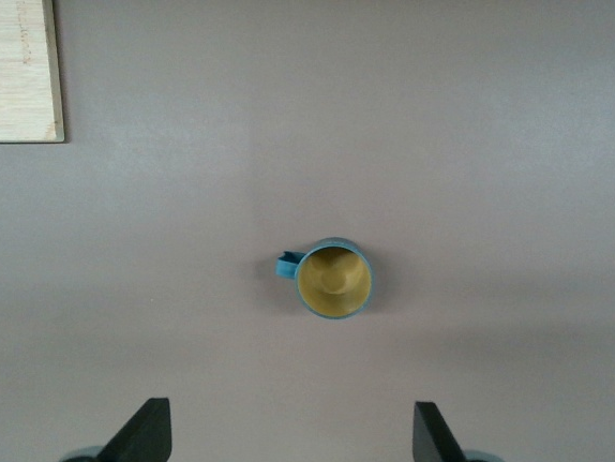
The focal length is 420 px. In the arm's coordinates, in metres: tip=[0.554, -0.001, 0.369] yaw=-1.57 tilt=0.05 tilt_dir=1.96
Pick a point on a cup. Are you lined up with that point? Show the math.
Cup: pixel (331, 276)
Going straight down, the gripper lands at: (324, 267)
Error right in the picture: about 0.009 m
Error up in the picture: about -0.011 m
Picture right, in the arm's axes = (cos(yaw), sin(yaw)) = (cos(-1.57), sin(-1.57)) = (0.001, -1.000)
Picture up, in the arm's axes = (-sin(yaw), cos(yaw)) = (1.000, 0.001)
Move = error right * picture right + error up * picture up = 0.009 * (0.001, -1.000) + (-0.011) * (1.000, 0.001) = (-0.011, -0.009) m
New position = tip + move = (0.554, -0.001) + (-0.011, -0.009) = (0.543, -0.010) m
Length of the move = sqrt((-0.011)^2 + (-0.009)^2) = 0.014 m
Lined up (within 0.02 m)? 0.014 < 0.02, so yes
